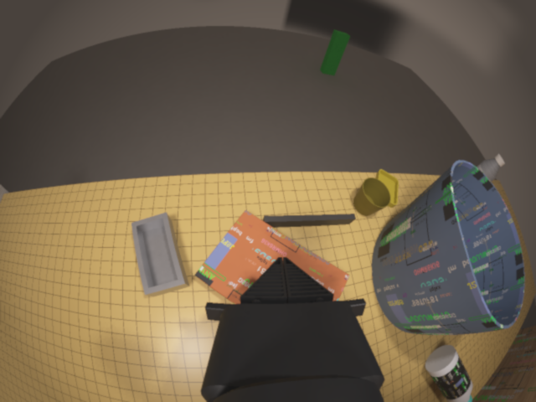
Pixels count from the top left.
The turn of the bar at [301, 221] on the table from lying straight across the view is 5°.
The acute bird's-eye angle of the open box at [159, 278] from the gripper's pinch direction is 67°.
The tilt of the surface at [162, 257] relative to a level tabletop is 0°.
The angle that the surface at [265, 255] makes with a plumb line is 90°.
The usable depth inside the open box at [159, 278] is 0.8 in.
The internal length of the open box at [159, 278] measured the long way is 2.9 in.
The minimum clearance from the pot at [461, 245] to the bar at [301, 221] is 1.9 in.
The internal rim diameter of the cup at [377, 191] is 1.9 in.
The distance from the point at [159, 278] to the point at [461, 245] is 12.0 in.
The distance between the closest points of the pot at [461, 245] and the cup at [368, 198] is 0.8 in.
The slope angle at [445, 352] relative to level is 90°.
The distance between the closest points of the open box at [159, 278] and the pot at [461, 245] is 9.3 in.
